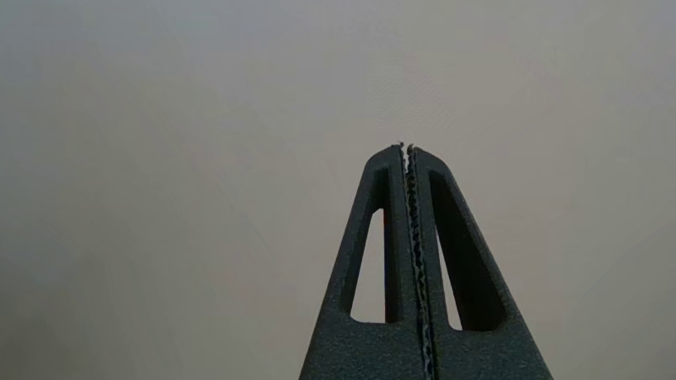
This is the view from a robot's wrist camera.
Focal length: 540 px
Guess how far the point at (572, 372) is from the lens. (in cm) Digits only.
65.0

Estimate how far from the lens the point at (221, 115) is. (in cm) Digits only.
47.4

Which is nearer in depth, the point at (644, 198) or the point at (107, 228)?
point at (644, 198)

